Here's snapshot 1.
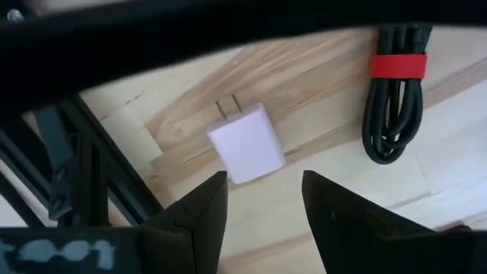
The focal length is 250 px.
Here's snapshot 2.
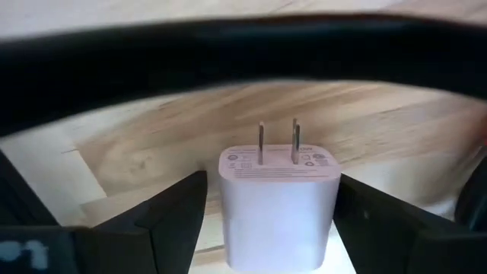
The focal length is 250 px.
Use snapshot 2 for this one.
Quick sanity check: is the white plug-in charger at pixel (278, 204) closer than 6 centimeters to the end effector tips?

yep

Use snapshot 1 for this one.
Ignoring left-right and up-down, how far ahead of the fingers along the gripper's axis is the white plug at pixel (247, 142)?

6.3 centimeters

